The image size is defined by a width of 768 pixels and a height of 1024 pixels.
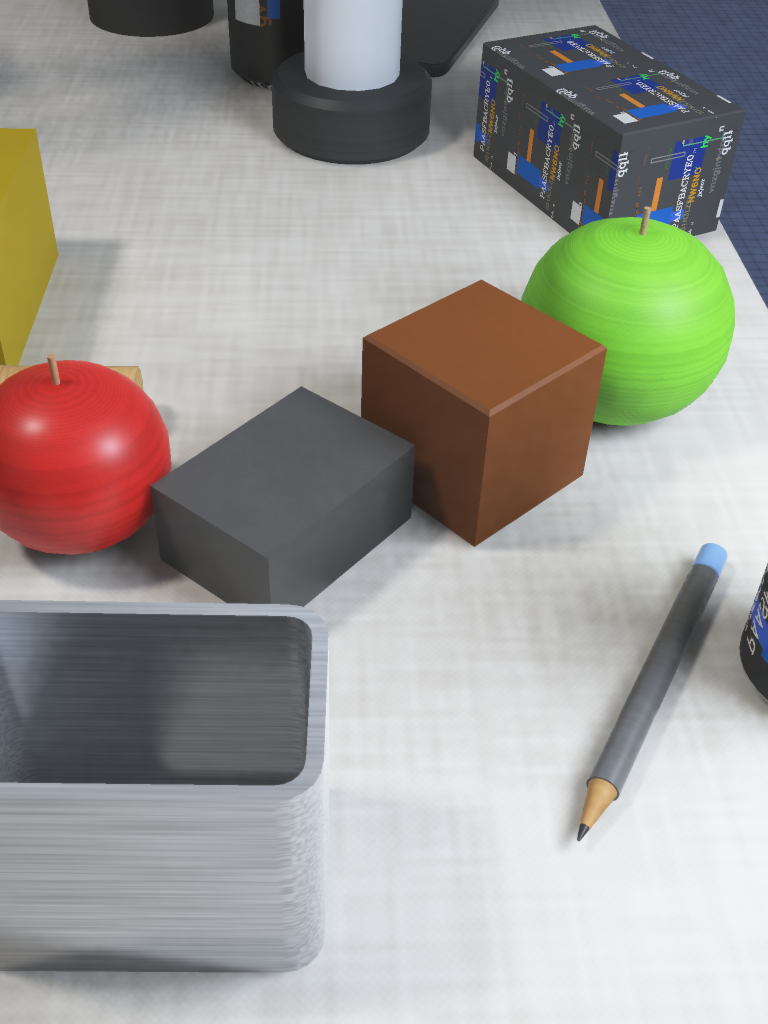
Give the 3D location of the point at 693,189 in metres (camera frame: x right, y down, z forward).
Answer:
(0.150, -0.157, 0.553)

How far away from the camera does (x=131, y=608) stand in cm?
27.2

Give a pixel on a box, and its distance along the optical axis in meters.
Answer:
[603, 131], 0.523 meters

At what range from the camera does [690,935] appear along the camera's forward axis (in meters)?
0.293

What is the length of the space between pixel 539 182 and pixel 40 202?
247 mm

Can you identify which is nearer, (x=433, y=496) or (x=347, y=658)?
(x=347, y=658)

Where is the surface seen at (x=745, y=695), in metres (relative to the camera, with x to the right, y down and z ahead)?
(0.112, 0.057, 0.353)

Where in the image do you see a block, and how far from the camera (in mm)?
(284, 502), 364 mm

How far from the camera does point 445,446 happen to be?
384 millimetres

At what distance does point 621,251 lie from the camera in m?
0.410

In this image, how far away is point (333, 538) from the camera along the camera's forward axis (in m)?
0.371

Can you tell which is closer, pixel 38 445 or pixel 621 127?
pixel 38 445

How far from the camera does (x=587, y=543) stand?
403 mm

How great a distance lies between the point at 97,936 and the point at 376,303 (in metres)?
0.322

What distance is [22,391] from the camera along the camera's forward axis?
0.359m

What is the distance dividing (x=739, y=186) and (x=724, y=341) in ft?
7.939

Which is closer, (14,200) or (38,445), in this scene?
(38,445)

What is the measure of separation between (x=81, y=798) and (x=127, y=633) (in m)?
0.052

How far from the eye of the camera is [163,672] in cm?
28.5
